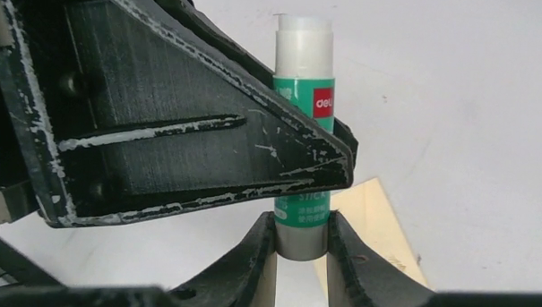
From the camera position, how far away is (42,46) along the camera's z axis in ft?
0.328

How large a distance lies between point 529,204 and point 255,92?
43.8 cm

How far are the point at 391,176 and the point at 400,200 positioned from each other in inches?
1.30

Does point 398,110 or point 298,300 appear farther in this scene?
point 398,110

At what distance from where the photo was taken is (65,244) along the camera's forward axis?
0.526 meters

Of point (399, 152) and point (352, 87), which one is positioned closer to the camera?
point (399, 152)

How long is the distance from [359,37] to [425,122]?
165 mm

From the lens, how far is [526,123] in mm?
453

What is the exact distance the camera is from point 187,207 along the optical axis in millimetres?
110

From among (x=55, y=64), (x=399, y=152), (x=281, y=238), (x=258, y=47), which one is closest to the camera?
(x=55, y=64)

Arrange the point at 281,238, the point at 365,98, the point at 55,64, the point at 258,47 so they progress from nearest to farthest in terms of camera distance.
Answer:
the point at 55,64 → the point at 281,238 → the point at 365,98 → the point at 258,47

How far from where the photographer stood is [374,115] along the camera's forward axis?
504mm

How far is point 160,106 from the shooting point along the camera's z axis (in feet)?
0.350

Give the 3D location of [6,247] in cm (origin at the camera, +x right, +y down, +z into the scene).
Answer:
(-35.5, 12.8, 54.6)

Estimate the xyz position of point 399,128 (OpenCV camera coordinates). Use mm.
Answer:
(166, -32, 489)

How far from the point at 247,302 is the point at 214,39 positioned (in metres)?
0.087

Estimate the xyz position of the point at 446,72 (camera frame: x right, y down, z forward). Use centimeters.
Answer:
(23.7, -10.9, 50.7)

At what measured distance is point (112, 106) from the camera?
4.27 inches

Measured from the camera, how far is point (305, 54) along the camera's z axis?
0.359ft

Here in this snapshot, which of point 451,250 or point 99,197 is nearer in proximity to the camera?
point 99,197

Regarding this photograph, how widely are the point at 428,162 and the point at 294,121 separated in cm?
40.5

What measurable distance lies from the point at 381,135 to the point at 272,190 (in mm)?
408

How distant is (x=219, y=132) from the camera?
0.350ft
